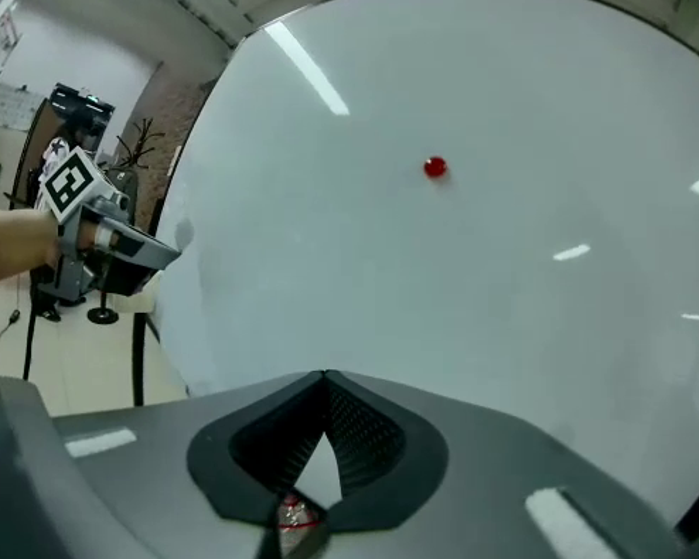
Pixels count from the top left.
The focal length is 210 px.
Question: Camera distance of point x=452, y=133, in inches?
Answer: 6.0 in

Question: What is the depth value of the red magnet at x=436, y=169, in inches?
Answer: 6.2 in

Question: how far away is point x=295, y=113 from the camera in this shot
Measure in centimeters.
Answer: 22.4 cm

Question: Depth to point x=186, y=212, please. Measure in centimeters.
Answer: 30.7 cm

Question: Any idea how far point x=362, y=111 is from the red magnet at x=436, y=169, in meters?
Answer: 0.105 m

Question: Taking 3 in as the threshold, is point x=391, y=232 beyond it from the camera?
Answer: Yes

